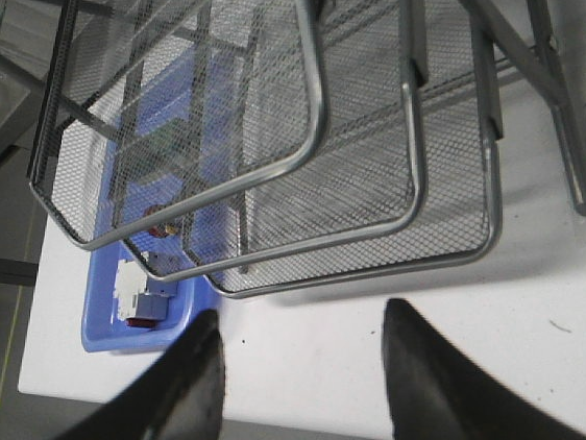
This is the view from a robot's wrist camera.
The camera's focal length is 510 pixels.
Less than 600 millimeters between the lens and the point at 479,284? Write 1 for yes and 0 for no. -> 1
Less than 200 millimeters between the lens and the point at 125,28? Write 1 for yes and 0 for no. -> 0
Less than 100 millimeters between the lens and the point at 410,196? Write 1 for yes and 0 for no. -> 0
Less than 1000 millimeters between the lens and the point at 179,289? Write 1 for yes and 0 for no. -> 1
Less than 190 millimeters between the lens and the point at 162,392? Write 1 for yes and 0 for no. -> 1
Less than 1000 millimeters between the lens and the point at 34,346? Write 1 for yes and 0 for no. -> 1
